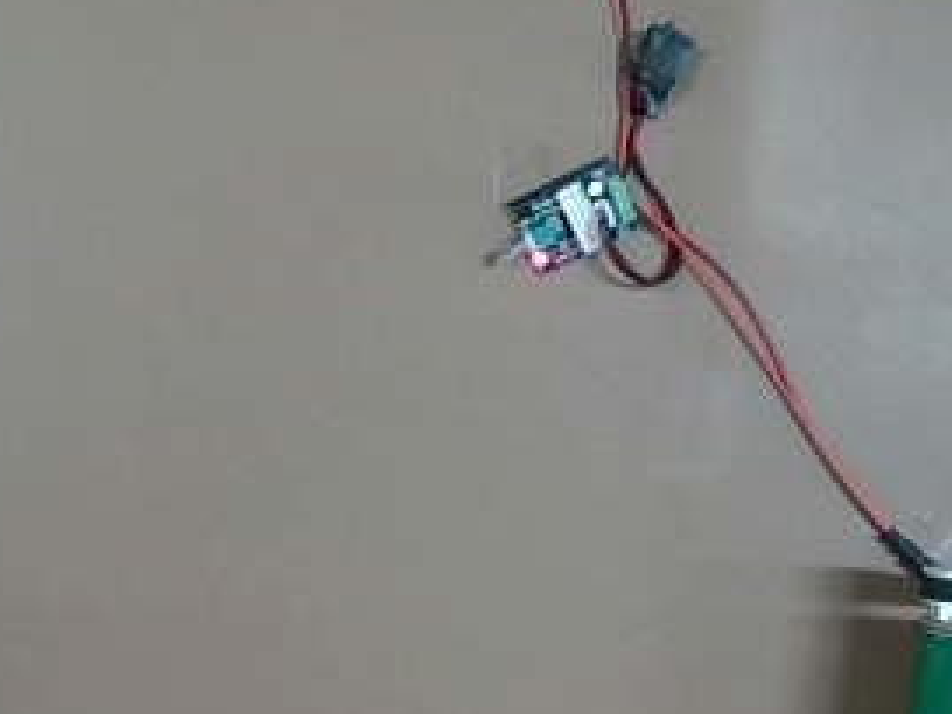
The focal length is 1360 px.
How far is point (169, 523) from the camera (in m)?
0.615
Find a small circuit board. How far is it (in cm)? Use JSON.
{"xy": [586, 208], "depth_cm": 59.3}
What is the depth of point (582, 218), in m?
0.594
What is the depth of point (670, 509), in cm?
62.4
